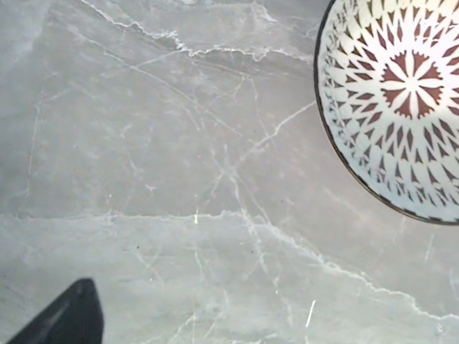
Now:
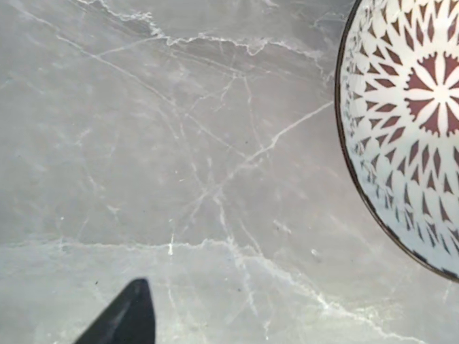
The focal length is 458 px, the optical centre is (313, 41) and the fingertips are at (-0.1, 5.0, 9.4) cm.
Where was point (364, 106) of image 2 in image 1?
[345, 94]
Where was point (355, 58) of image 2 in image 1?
[334, 54]
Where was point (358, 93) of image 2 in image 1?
[338, 83]
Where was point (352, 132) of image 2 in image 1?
[331, 110]
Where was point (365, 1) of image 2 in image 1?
[335, 8]
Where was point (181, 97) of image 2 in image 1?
[201, 97]
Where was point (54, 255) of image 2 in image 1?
[105, 225]
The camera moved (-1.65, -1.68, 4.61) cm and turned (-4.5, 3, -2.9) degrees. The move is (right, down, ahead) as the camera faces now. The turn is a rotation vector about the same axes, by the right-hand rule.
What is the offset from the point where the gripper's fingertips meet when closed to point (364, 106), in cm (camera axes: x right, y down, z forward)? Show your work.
Match in image 1: (345, 94)
Lens distortion: small
With the camera's turn undone = (345, 94) rotated by (4.5, -3, 2.9) degrees = (319, 59)
Parallax in y = 59 − 106 = -47 px
Pixels from centre = 59 − 41 = 18 px
Depth = (focal length × move down − pixels from centre × move ahead) / parallax = (458 × (-1.68) − 18 × 4.61) / (-47) = (-769.44 − 82.98) / (-47) = -852.42 / (-47) = 18.1 cm
Right of the camera ≈ 2.0 cm
Down from the camera ≈ 2.4 cm
From the fingertips = (right, down, depth) − fingertips = (2.0, 2.4, 18.1) − (-0.1, 5.0, 9.4) = (2.1, -2.6, 8.7) cm
If I closed now, would that point be between the fingertips? no
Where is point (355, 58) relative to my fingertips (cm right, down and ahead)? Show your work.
Match in image 1: (334, 54)
Lens distortion: small
With the camera's turn undone = (334, 54) rotated by (4.5, -3, 2.9) degrees = (310, 18)
Parallax in x = 310 − 355 = -45 px
Pixels from centre = 310 − 313 = -3 px
Depth = (focal length × move right − pixels from centre × move ahead) / parallax = (458 × (-1.65) − (-3) × 4.61) / (-45) = (-755.7 − (-13.83)) / (-45) = -741.87 / (-45) = 16.5 cm
Right of the camera = (x − centre x) × depth / focal length = (355 − 313) × 16.5 / 458 = 1.5 cm
Down from the camera = (y − centre y) × depth / focal length = (58 − 41) × 16.5 / 458 = 0.6 cm
From the fingertips = (right, down, depth) − fingertips = (1.5, 0.6, 16.5) − (-0.1, 5.0, 9.4) = (1.6, -4.4, 7.1) cm
If I closed now, would that point be between the fingertips? no
